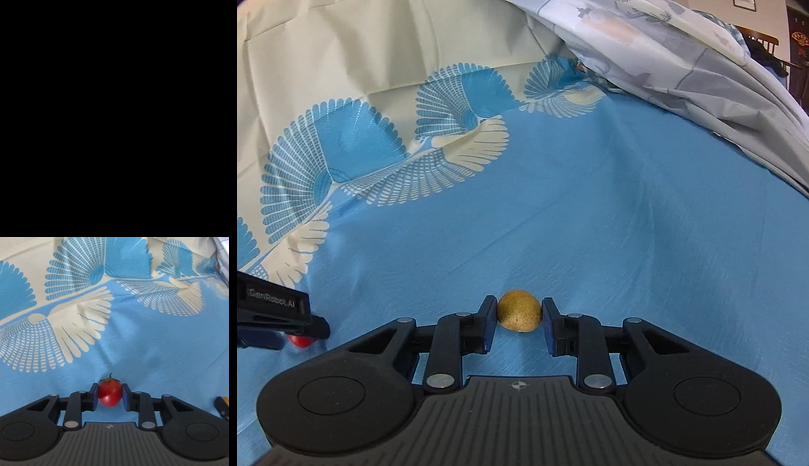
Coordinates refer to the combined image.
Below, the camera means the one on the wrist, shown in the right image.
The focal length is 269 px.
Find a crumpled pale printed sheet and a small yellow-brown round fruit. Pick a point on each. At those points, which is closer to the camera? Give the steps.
Crumpled pale printed sheet: pixel (683, 60), depth ≈ 35.4 cm
Small yellow-brown round fruit: pixel (519, 311), depth ≈ 12.7 cm
Compare the depths: 12.7 < 35.4
Closer: small yellow-brown round fruit
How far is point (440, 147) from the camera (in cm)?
35.3
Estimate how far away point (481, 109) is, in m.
0.47
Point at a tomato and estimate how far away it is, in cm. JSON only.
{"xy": [301, 339], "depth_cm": 14.5}
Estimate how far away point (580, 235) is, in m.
0.20
